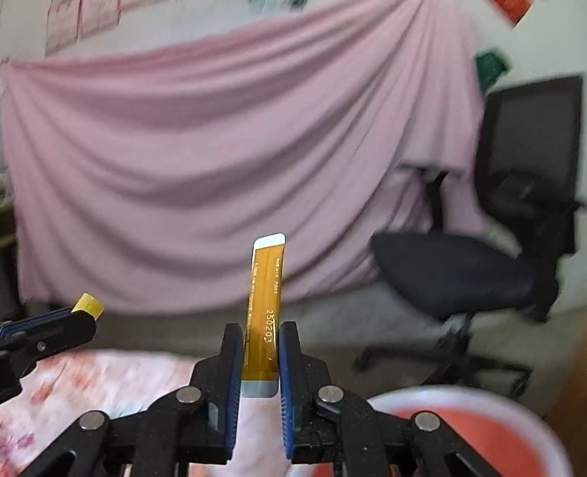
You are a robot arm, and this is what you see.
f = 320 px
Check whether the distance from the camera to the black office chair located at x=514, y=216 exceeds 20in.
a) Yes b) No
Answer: a)
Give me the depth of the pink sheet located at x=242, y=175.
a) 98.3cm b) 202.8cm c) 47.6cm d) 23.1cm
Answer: a)
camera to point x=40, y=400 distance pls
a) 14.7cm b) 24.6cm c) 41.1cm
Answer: b)
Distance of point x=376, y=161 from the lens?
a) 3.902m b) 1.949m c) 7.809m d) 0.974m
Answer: d)
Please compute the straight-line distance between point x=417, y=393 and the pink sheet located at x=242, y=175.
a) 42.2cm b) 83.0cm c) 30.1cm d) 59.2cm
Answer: b)
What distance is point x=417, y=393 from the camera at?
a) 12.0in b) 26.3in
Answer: a)
